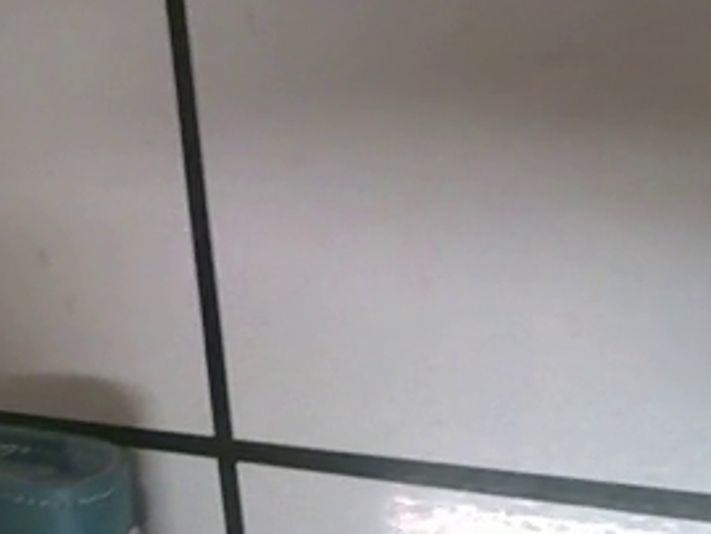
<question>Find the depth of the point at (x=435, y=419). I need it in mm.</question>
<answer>156 millimetres</answer>
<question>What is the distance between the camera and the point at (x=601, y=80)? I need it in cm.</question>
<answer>13.5 centimetres</answer>
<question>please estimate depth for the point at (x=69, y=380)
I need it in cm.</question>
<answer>18.7 centimetres</answer>
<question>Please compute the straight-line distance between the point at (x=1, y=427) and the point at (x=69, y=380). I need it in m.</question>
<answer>0.021 metres</answer>
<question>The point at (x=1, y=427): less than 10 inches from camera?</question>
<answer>Yep</answer>
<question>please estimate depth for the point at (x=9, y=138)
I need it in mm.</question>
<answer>181 millimetres</answer>
